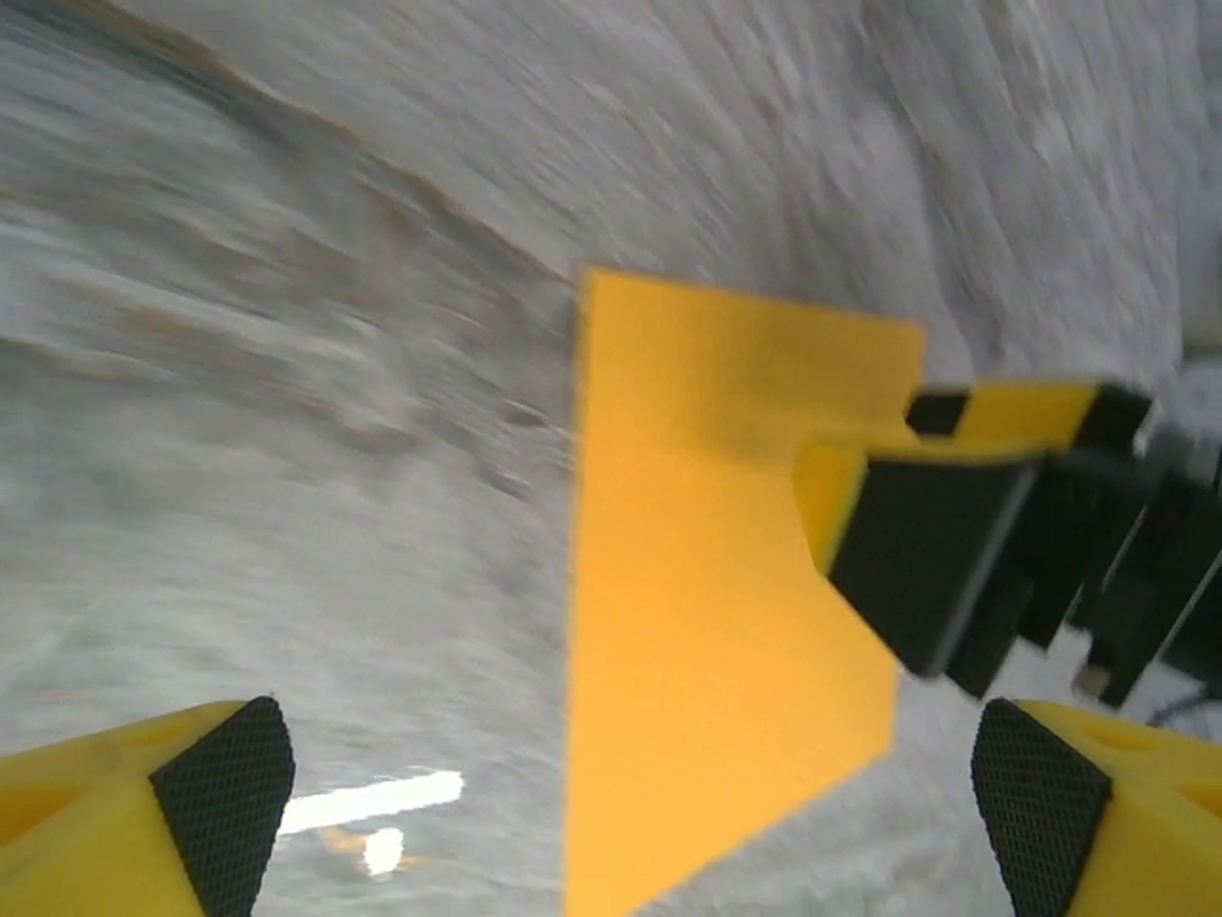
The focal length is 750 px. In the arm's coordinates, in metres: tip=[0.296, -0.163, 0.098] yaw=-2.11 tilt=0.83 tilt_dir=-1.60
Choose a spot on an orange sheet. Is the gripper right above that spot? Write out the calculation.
Orange sheet: pixel (732, 688)
Going straight down, the gripper lands at: (342, 603)
Error right in the image ≈ 0.133 m
Error up in the image ≈ -0.055 m
Image right, in the arm's axes = (cos(yaw), sin(yaw)) = (cos(-2.11), sin(-2.11)) = (-0.513, -0.858)
Image up, in the arm's axes = (-sin(yaw), cos(yaw)) = (0.858, -0.513)
Move = error right × image right + error up × image up = 0.133 × (-0.513, -0.858) + (-0.055) × (0.858, -0.513) = (-0.115, -0.086) m
Goal = tip + move = (0.296, -0.163) + (-0.115, -0.086) = (0.181, -0.249) m
Length of the move = √((-0.115)² + (-0.086)²) = 0.144 m
Lined up (within 0.02 m)? 0.144 ≥ 0.02, so no
